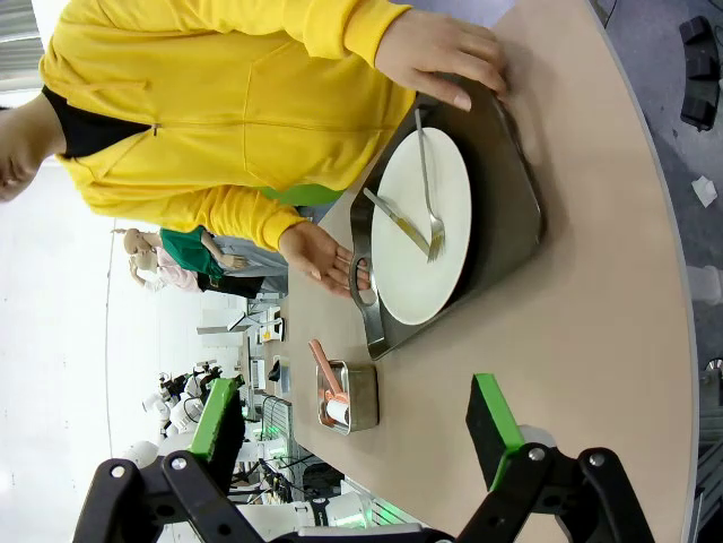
distance between the surface at x=549, y=121 and the surface at x=93, y=375 = 449 cm
depth at the surface at x=688, y=220 = 88 cm
Distance (the surface at x=170, y=382, the surface at x=708, y=367) = 230 cm
